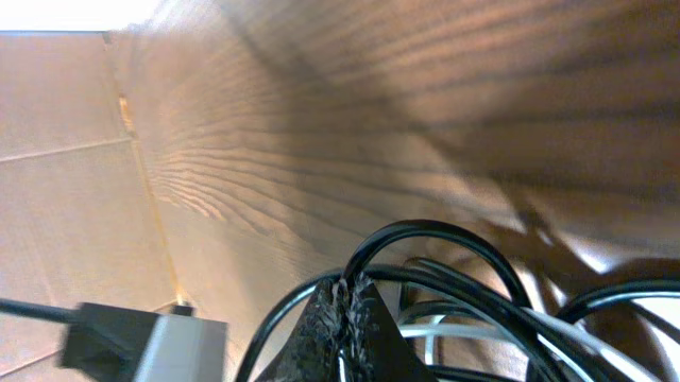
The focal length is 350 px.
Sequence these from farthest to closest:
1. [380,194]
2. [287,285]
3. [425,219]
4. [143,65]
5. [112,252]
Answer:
1. [112,252]
2. [143,65]
3. [287,285]
4. [380,194]
5. [425,219]

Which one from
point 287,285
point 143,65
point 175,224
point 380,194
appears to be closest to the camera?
point 380,194

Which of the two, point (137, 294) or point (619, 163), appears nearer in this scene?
point (619, 163)

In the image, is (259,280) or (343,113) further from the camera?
(259,280)

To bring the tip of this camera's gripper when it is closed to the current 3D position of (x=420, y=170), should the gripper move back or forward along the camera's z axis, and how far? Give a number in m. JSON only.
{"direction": "forward", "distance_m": 0.031}

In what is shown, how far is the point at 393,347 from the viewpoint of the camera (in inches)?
2.46

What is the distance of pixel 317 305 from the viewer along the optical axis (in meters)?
0.082

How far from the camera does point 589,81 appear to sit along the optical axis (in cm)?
7.8

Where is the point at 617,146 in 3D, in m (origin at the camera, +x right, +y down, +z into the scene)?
(0.064, -0.010, 0.077)

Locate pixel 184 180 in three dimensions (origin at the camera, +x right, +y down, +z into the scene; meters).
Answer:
(-0.198, -0.011, 0.447)

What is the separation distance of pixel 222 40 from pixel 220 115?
2.38 inches

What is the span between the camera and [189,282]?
0.633 metres

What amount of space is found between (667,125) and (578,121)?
0.016m

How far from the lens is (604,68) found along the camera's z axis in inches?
2.98

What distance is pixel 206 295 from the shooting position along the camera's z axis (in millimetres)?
527

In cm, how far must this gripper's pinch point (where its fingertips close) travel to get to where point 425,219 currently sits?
4.6

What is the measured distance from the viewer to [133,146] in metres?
0.739

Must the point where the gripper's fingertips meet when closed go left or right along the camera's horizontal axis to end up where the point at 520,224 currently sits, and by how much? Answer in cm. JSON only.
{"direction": "right", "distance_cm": 5.4}

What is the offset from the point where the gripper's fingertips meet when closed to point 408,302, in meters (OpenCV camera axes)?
(0.031, 0.015, 0.055)

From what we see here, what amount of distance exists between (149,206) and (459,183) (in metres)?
0.795

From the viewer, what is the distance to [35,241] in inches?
25.50

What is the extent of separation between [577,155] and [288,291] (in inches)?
8.50

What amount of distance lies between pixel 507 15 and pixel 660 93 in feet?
0.127

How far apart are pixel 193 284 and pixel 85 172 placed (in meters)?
0.339

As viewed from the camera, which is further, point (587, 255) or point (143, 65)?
point (143, 65)

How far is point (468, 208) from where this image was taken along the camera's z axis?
4.46 inches

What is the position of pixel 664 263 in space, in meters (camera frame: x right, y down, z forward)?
(0.073, 0.016, 0.076)
